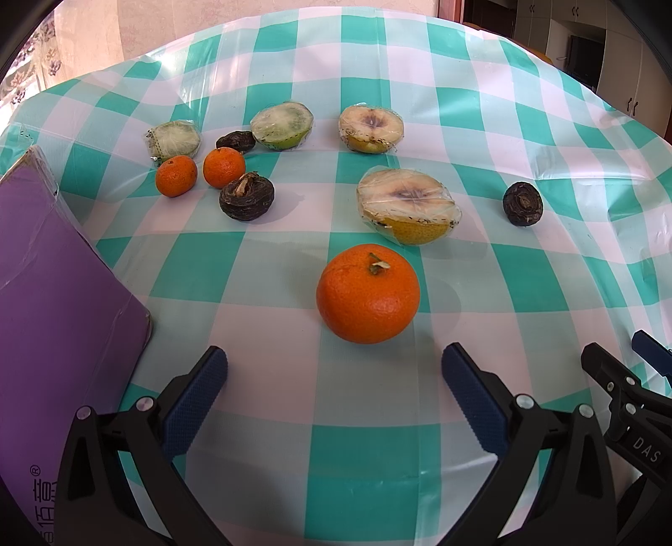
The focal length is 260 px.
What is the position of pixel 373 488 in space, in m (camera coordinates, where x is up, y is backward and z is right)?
(-0.087, -0.079, 0.016)

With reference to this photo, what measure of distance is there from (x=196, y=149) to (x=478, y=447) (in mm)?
343

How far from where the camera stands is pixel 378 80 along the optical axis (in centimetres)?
23.0

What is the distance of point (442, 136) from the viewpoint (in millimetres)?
237

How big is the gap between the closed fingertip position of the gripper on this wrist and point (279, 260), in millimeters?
58

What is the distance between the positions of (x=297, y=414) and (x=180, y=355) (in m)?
0.068

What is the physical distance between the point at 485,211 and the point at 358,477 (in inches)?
7.88

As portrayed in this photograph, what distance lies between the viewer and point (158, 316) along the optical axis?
0.126 m

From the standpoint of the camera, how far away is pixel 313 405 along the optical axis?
10.2cm

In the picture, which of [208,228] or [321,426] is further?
[208,228]

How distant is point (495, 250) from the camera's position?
15.6 cm

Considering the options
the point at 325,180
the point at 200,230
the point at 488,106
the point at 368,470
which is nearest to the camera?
the point at 368,470

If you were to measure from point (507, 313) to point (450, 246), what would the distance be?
57 millimetres

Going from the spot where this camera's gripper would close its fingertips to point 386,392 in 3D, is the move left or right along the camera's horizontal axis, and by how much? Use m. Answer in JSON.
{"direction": "right", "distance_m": 0.023}

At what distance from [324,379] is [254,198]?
0.121 m

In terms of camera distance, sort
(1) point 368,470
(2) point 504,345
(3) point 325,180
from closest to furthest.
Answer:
(1) point 368,470, (2) point 504,345, (3) point 325,180

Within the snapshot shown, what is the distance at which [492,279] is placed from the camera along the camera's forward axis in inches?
5.54

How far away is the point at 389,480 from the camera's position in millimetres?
81

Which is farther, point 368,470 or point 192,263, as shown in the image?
point 192,263

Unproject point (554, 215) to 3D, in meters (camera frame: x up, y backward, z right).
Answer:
(0.061, -0.186, 0.220)

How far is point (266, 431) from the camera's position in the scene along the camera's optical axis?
94 millimetres

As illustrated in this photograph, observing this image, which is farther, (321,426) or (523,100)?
(523,100)

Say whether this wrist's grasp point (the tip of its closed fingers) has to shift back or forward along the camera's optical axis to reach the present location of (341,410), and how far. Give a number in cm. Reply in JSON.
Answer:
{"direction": "back", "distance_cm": 3.0}

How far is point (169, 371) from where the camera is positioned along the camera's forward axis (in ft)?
0.352

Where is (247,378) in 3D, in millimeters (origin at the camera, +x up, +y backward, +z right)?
(-47, -109, -41)

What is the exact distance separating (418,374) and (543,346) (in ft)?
0.275

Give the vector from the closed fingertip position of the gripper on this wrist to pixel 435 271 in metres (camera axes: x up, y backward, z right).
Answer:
(0.038, -0.014, 0.059)
